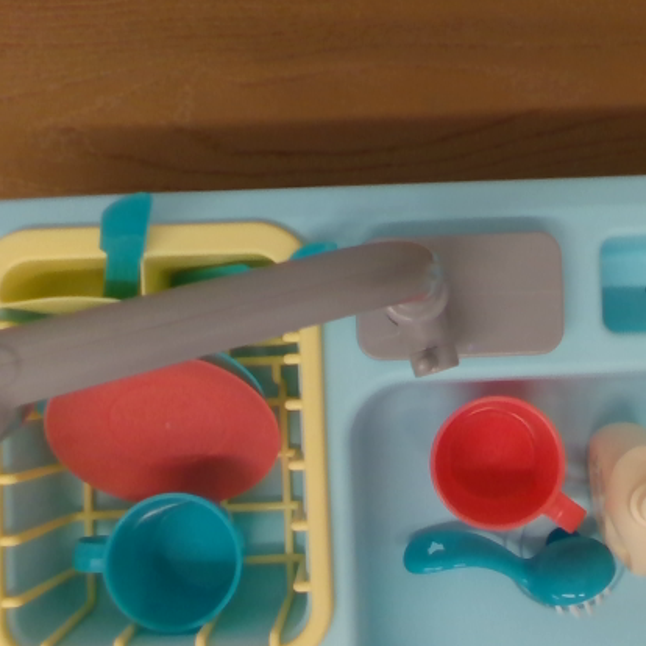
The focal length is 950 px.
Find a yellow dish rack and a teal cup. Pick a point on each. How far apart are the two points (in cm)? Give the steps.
Yellow dish rack: pixel (53, 626), depth ≈ 41.1 cm
Teal cup: pixel (167, 560), depth ≈ 44.7 cm
Difference in the image plane ≈ 4.4 cm
Depth difference = 44.7 - 41.1 = 3.6 cm
Distance = √(difference in the image plane² + depth difference²) = √(4.4² + 3.6²) = 5.7 cm
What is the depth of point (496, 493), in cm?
45.5
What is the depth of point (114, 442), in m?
0.427
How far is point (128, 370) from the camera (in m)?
0.211
